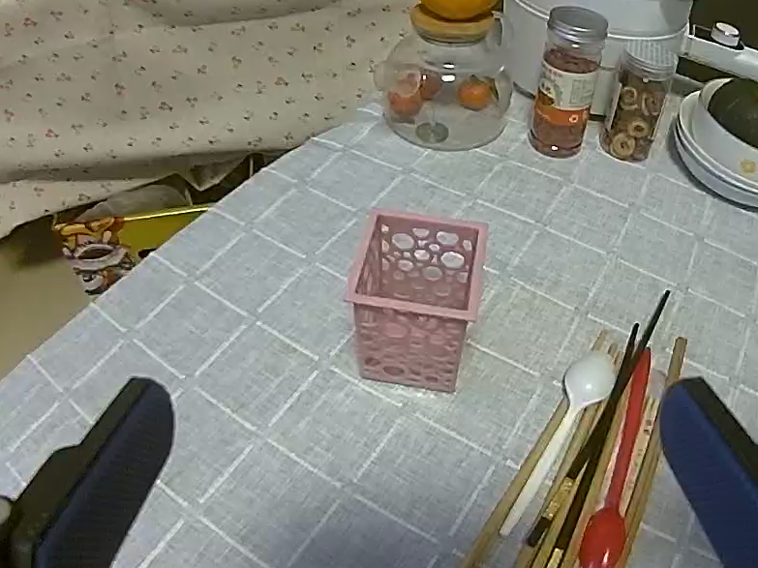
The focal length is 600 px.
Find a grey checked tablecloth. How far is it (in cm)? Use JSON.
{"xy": [266, 529], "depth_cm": 32.3}
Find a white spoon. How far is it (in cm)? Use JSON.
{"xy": [583, 389], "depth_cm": 39.5}
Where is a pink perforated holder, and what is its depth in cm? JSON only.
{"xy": [419, 309], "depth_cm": 33.6}
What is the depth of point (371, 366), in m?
0.396
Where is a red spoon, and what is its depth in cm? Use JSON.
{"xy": [602, 544], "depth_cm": 30.7}
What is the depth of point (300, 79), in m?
0.771
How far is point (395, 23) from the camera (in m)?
0.794
